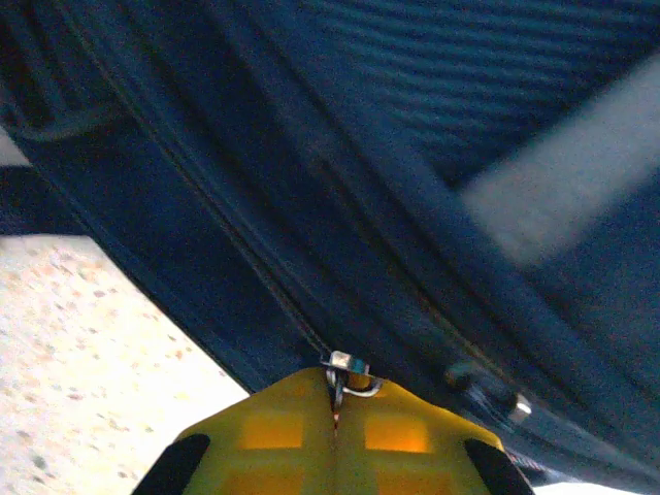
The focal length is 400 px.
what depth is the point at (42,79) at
4.7 inches.
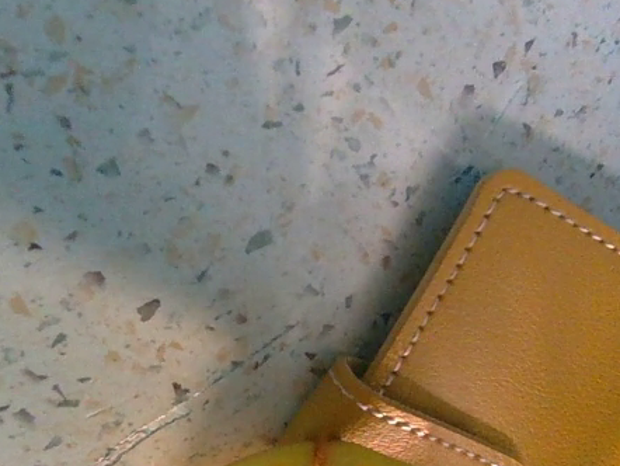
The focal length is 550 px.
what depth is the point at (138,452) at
3.3 inches.
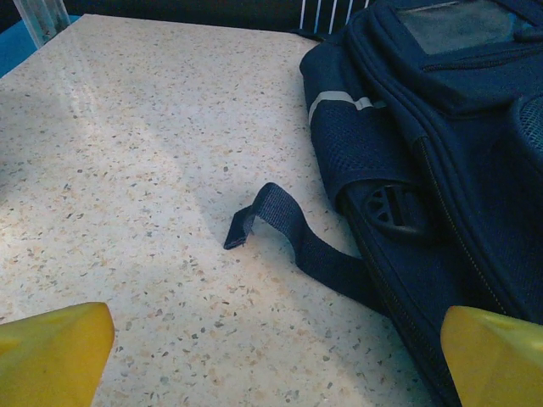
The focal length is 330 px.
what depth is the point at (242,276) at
7.0 inches.
